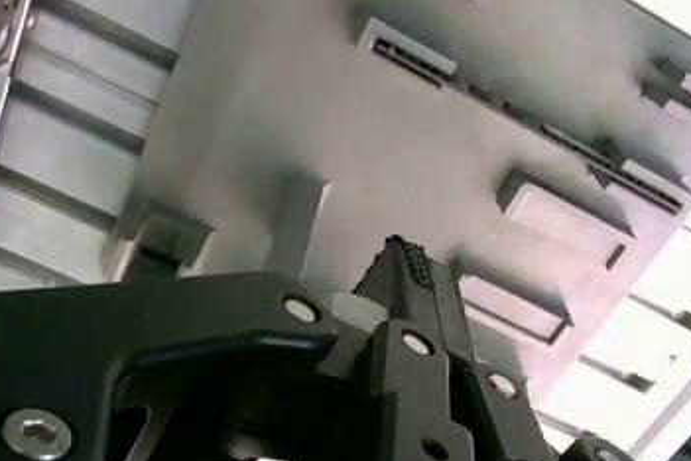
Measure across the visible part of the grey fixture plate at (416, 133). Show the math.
Physical size ≈ 21.5 cm
Opposite edges: (184, 45), (671, 230)
Size in pixels = √((671 - 184)² + (230 - 45)²) = 521 px
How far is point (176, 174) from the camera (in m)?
0.330
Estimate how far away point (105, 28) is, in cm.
30.7
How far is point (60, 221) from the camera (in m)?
0.351
